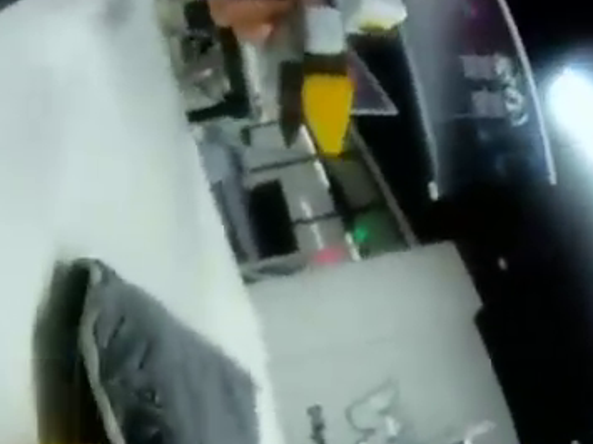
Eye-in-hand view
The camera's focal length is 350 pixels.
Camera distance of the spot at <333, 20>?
It's 20.0 cm away.
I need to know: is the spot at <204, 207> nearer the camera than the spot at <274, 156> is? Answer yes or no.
yes
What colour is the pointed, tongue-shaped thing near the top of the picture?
Yellow-orange.
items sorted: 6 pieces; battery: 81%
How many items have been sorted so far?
6 pieces have been sorted.
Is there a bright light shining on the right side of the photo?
Yes, a bright white light is shining there.
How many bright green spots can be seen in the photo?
There is one bright green spot.
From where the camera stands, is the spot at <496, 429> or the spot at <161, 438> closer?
The spot at <161, 438> is closer to the camera.
